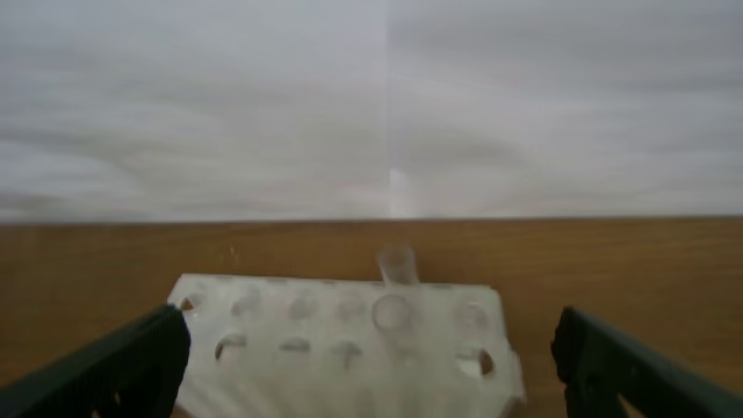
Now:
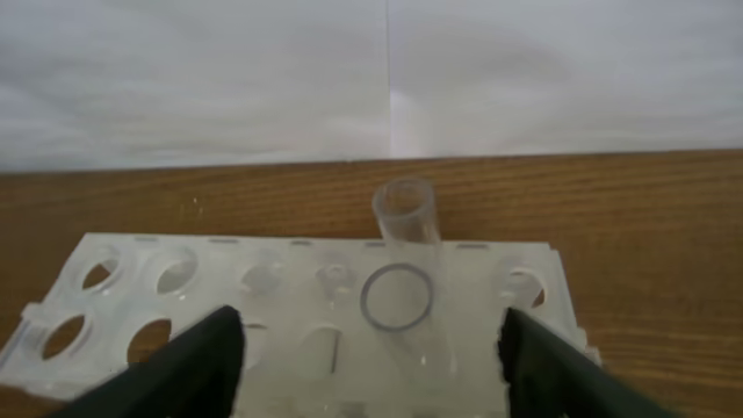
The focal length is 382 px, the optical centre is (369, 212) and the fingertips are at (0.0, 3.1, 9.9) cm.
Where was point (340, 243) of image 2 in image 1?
[355, 283]
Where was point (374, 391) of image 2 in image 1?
[377, 379]
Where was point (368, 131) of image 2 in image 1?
[372, 198]
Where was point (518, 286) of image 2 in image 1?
[472, 314]
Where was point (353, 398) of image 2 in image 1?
[363, 384]
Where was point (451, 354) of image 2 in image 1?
[423, 357]
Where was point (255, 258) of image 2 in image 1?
[298, 293]
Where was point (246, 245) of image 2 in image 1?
[292, 284]
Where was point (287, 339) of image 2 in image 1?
[319, 347]
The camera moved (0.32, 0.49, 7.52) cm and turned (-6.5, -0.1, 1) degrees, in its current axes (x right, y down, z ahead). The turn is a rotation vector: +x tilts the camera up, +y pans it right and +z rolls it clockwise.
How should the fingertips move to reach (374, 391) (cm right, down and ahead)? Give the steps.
In image 1: (377, 379)
Lens distortion: small
Without the rotation = (377, 379) rotated by (6.5, 0.1, -1) degrees = (380, 329)
Disparity in y = 329 - 391 = -62 px
Pixels from centre = 329 - 212 = 117 px
Depth = (focal length · move down - pixels from centre · move ahead) / disparity = (382 · 0.49 - 117 · 7.52) / (-62) = (187.18 - 879.84) / (-62) = -692.66 / (-62) = 11.2 cm
Right of the camera = (x - centre x) · depth / focal length = (374 - 369) · 11.2 / 382 = 0.1 cm
Down from the camera = (y - centre y) · depth / focal length = (391 - 212) · 11.2 / 382 = 5.2 cm
From the fingertips = (right, down, depth) - fingertips = (0.1, 5.2, 11.2) - (0.0, 3.1, 9.9) = (0.1, 2.1, 1.3) cm
If I closed now, would that point be between the fingertips? no
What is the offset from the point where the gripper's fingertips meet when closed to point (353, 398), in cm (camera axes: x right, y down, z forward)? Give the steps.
In image 1: (363, 384)
Lens distortion: small
Without the rotation = (363, 384) rotated by (6.5, 0.1, -1) degrees = (366, 334)
Disparity in y = 334 - 398 = -64 px
Pixels from centre = 334 - 212 = 122 px
Depth = (focal length · move down - pixels from centre · move ahead) / disparity = (382 · 0.49 - 122 · 7.52) / (-64) = (187.18 - 917.44) / (-64) = -730.26 / (-64) = 11.4 cm
Right of the camera = (x - centre x) · depth / focal length = (353 - 369) · 11.4 / 382 = -0.5 cm
Down from the camera = (y - centre y) · depth / focal length = (398 - 212) · 11.4 / 382 = 5.6 cm
From the fingertips = (right, down, depth) - fingertips = (-0.5, 5.6, 11.4) - (0.0, 3.1, 9.9) = (-0.5, 2.5, 1.5) cm
If I closed now, would that point be between the fingertips? no
